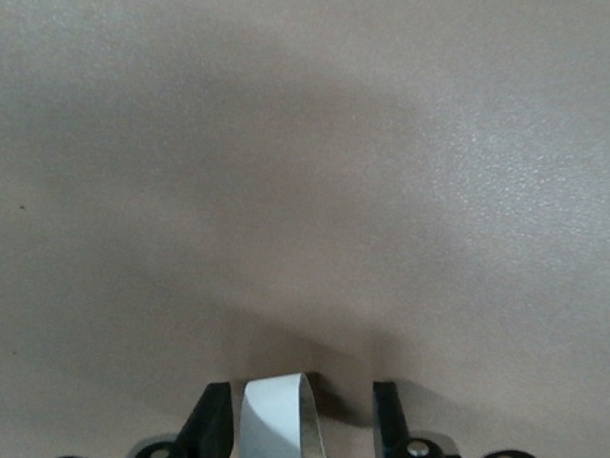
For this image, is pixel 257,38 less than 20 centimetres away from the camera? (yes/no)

Yes

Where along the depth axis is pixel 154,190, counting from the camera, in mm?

Approximately 151 millimetres

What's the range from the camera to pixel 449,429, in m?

Approximately 0.157 metres

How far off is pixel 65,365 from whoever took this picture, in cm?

Approximately 16.3 centimetres

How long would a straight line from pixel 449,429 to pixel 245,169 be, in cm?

Approximately 10.5 centimetres

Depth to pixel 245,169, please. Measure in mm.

Approximately 148 millimetres

